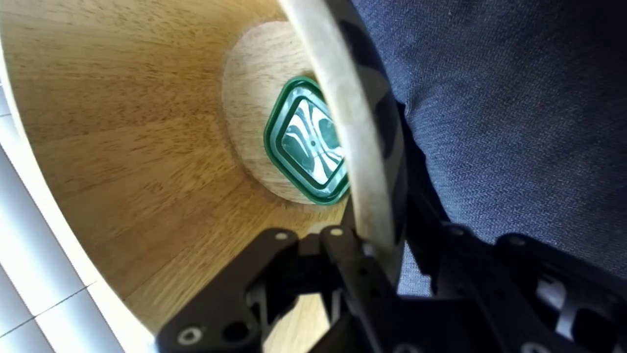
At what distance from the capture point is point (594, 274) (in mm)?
104

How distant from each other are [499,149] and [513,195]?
0.05 meters

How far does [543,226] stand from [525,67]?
14.8 cm

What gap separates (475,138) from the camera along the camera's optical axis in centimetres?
35.0

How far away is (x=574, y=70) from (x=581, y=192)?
107 mm

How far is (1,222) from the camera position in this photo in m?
0.93

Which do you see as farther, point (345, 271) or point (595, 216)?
point (595, 216)

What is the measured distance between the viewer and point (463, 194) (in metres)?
0.38

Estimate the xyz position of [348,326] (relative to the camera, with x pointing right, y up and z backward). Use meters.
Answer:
(0.008, -0.035, -0.085)

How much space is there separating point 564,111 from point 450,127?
0.311 ft

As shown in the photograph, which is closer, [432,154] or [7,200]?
[432,154]

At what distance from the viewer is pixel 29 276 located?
37.57 inches

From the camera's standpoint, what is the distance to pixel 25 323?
3.041 feet

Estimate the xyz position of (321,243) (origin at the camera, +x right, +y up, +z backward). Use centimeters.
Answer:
(0.2, -2.3, -12.4)

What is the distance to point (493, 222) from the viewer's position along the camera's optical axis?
36.6cm

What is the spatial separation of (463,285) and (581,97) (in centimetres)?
28.4

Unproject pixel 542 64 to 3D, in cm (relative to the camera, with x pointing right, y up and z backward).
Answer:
(18.9, 9.4, -30.0)

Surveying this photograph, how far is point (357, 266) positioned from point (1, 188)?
3.834 feet

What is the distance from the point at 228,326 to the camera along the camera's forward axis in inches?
3.32

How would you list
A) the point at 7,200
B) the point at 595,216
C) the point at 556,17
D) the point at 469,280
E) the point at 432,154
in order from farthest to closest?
the point at 7,200
the point at 432,154
the point at 595,216
the point at 556,17
the point at 469,280

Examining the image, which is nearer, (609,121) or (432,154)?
(609,121)

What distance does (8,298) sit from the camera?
0.91m

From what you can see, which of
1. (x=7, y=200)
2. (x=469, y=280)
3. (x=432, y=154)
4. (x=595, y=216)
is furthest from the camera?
(x=7, y=200)
